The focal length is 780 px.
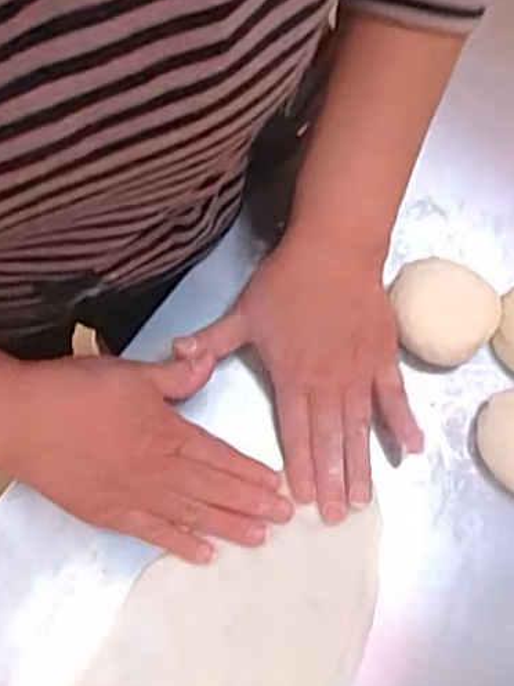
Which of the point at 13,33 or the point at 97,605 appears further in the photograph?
the point at 97,605

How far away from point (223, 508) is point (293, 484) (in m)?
0.05

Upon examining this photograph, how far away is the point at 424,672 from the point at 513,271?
259 millimetres

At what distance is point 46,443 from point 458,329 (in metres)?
0.25

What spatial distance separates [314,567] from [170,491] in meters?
0.10

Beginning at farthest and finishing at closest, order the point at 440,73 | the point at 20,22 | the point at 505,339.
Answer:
the point at 505,339 > the point at 440,73 > the point at 20,22

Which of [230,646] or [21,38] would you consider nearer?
[21,38]

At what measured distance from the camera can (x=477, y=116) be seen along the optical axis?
56.0cm

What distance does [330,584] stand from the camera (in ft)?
1.47

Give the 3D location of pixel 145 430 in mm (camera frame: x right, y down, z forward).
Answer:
(-61, 49, 426)

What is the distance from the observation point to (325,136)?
0.43 meters

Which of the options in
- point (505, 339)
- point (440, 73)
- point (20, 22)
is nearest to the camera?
point (20, 22)

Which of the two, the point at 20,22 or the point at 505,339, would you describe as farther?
the point at 505,339

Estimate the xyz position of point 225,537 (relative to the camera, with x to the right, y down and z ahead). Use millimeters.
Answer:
(-18, 111, 439)

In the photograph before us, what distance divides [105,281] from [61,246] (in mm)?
89

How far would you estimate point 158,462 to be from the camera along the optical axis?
1.399 feet

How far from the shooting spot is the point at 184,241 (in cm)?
46.1

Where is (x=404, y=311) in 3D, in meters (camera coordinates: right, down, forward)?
(0.090, -0.018, 0.484)

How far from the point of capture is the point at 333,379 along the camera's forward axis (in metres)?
0.45

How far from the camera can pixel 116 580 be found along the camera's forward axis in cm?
44.3

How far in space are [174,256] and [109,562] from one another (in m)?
0.18

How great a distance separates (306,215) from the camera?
438 mm

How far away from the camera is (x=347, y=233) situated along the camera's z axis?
43.7cm
